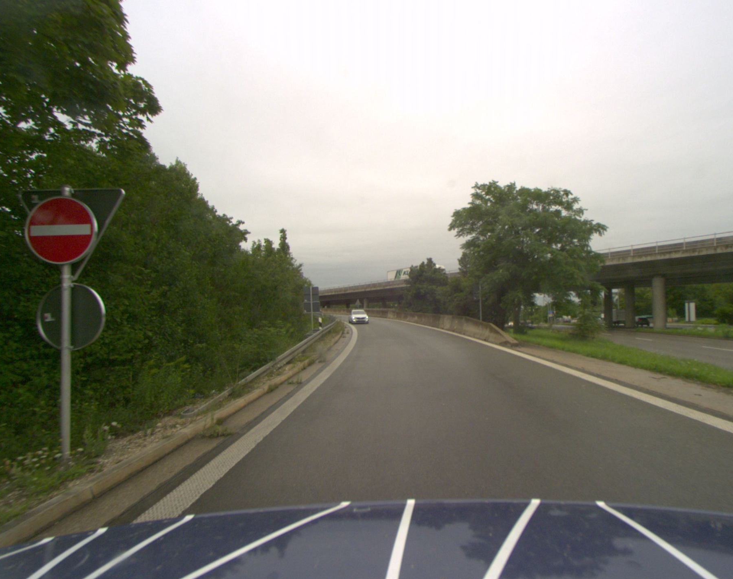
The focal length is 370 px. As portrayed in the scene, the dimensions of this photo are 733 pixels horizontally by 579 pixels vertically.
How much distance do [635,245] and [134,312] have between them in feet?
142

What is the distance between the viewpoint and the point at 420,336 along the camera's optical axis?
69.9ft

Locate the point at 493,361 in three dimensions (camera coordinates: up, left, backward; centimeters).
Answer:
(-223, -400, -1091)

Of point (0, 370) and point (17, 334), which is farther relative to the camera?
point (17, 334)

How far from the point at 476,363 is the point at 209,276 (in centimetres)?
761

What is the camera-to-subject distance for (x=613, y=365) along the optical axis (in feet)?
30.3

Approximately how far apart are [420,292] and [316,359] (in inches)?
1238

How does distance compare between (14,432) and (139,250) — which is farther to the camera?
(139,250)

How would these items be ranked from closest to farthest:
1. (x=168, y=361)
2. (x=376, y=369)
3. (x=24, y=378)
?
(x=24, y=378) < (x=168, y=361) < (x=376, y=369)

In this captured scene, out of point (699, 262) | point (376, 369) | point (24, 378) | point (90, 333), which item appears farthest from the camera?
point (699, 262)

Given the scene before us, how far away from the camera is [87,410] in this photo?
584 centimetres

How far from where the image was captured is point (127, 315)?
655 centimetres

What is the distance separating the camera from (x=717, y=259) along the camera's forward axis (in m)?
31.7

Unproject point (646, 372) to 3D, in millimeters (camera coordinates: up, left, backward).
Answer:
(-1998, -6780, -8004)

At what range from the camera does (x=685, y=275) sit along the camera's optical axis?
130 feet

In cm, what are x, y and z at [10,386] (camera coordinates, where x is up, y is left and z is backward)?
(-113, 400, -471)

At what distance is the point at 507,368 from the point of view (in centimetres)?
934

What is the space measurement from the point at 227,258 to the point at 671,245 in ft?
136

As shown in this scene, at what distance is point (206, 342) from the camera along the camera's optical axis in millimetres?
8824

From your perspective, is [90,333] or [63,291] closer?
[90,333]

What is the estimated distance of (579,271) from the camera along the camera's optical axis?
1859cm

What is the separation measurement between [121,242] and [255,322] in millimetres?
9168

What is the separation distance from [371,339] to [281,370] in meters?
11.7
